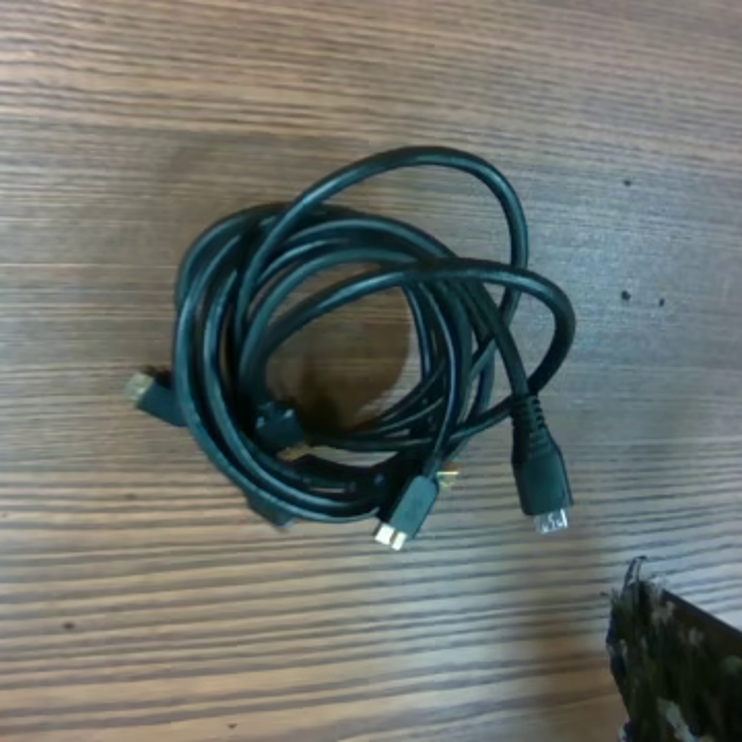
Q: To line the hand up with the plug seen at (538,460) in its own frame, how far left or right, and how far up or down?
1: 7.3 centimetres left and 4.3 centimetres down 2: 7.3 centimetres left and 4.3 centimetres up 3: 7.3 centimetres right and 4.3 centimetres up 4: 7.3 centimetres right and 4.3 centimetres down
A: 4
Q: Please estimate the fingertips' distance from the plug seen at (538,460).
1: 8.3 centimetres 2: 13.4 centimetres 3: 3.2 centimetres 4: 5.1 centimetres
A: 2
